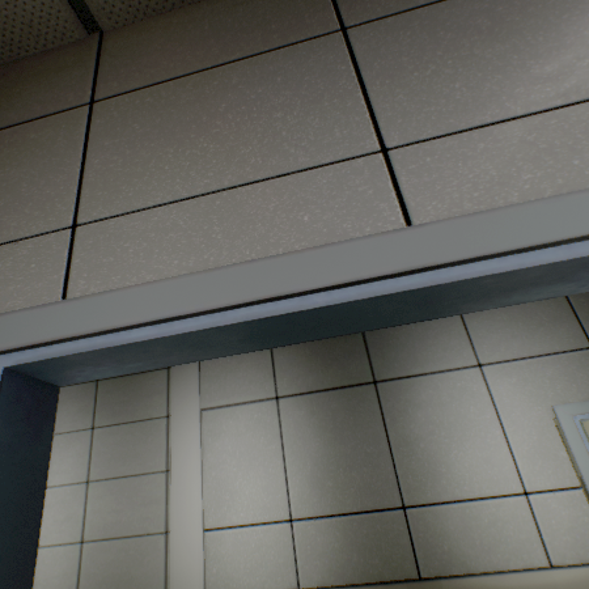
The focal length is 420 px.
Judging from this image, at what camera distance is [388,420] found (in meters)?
3.80

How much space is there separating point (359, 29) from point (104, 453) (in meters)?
4.24

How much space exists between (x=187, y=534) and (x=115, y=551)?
686 mm

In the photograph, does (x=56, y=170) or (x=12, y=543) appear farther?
(x=56, y=170)

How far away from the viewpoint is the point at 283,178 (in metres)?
1.01

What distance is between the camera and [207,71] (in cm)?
123

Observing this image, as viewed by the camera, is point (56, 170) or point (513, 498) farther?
point (513, 498)

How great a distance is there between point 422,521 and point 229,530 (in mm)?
1572

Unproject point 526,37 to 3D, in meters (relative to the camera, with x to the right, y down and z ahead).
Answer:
(0.58, -0.65, 1.05)

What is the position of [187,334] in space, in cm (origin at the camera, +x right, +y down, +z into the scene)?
(-23, 8, 90)

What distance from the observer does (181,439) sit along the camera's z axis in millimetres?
3997

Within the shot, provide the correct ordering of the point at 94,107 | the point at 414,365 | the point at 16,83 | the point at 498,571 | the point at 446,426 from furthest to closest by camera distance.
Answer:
the point at 414,365
the point at 446,426
the point at 498,571
the point at 16,83
the point at 94,107

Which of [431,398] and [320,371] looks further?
[320,371]

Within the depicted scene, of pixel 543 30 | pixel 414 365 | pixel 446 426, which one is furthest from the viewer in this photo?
pixel 414 365

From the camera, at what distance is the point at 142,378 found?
4.33 meters

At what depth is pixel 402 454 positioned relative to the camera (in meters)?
3.67

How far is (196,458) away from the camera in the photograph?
390 centimetres

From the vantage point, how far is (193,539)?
3638 millimetres

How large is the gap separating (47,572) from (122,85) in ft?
14.1

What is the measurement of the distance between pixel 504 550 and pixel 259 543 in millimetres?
1855

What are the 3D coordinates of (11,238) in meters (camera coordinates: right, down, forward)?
(-0.78, -0.15, 1.09)

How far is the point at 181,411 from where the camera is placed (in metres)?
4.10

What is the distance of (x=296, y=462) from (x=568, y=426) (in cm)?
221
